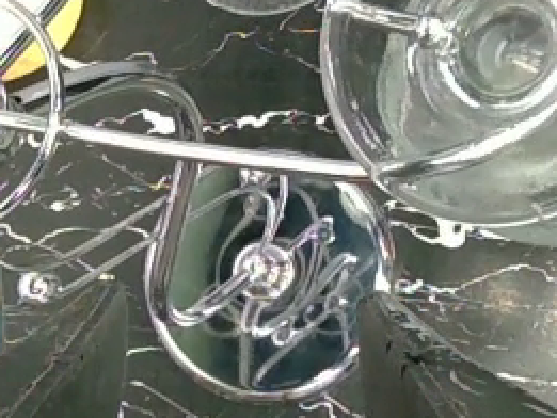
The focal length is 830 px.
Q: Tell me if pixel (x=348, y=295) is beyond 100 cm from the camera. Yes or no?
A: No.
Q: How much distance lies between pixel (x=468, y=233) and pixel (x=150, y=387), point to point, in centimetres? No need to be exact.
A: 20
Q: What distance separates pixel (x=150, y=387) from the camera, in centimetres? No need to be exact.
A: 49
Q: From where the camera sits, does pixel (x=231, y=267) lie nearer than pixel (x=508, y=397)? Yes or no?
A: No.
